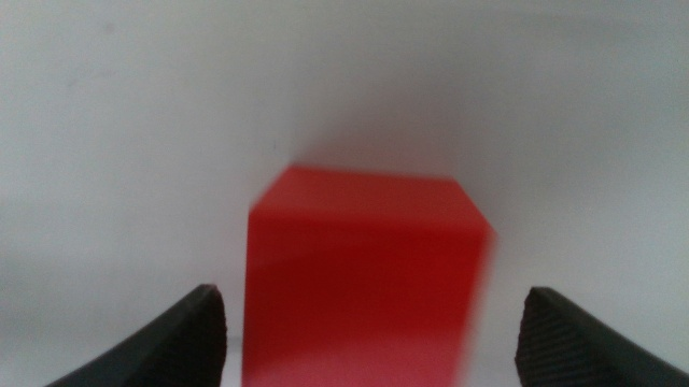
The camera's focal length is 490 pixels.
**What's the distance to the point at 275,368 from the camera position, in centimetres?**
12.4

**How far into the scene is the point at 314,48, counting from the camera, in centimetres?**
15.4

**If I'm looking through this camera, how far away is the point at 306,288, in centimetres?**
11.8

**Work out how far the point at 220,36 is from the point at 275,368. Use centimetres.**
10.2

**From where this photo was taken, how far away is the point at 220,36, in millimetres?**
155

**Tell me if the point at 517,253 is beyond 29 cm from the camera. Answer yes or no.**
No

